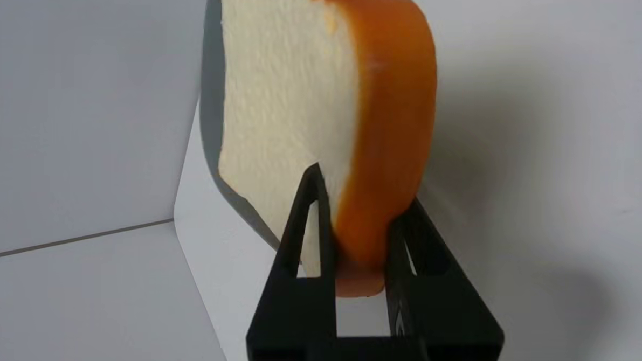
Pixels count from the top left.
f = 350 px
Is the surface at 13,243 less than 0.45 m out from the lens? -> yes
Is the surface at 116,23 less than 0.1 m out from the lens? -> no
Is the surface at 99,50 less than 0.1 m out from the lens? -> no
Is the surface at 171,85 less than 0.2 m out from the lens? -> no
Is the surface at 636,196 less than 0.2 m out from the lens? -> yes
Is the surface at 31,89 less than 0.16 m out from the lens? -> no
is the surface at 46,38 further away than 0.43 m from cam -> no
